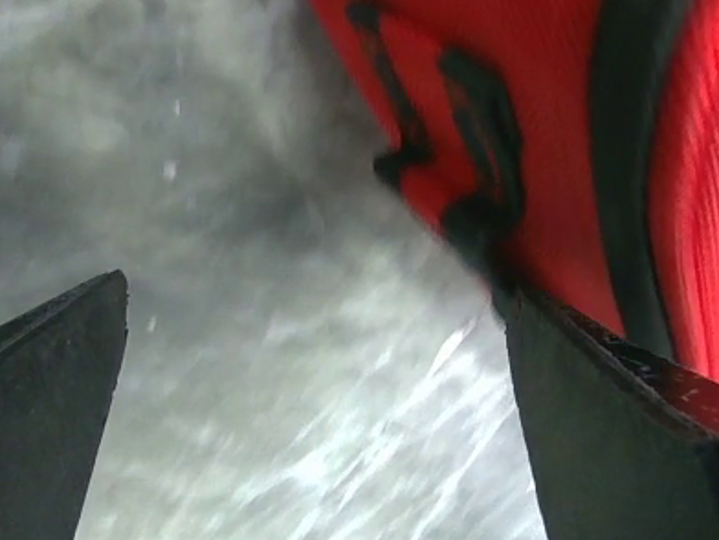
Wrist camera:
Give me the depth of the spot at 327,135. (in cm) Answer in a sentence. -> The camera sees the spot at 327,135 at a depth of 17.9 centimetres.
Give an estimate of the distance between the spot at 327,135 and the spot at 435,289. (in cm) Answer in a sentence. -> The estimated distance from the spot at 435,289 to the spot at 327,135 is 8.6 centimetres.
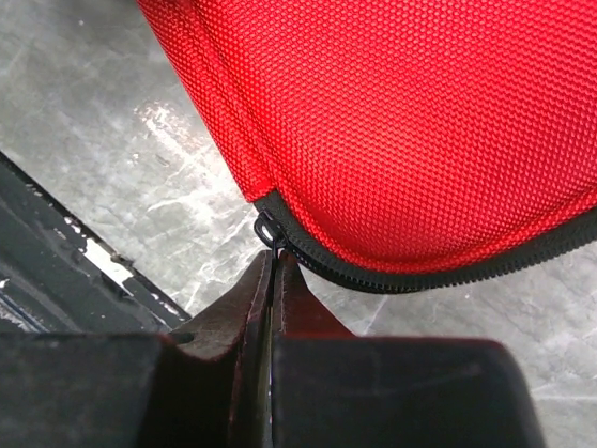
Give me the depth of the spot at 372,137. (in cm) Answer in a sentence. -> The camera sees the spot at 372,137 at a depth of 11.1 centimetres.
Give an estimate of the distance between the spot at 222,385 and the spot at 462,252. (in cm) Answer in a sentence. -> The estimated distance from the spot at 462,252 to the spot at 222,385 is 9.1 centimetres.
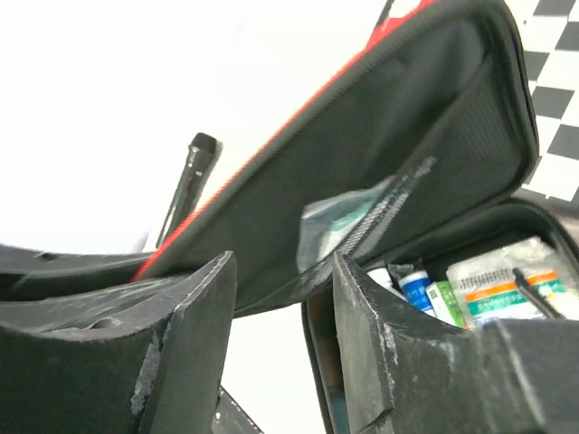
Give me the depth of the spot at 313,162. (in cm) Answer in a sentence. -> The camera sees the spot at 313,162 at a depth of 16.9 centimetres.
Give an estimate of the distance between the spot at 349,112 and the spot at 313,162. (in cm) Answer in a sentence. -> The estimated distance from the spot at 313,162 to the spot at 349,112 is 2.9 centimetres.
